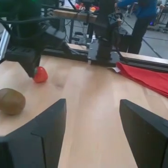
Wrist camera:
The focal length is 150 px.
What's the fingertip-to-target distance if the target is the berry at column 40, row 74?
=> Something like 33.9 cm.
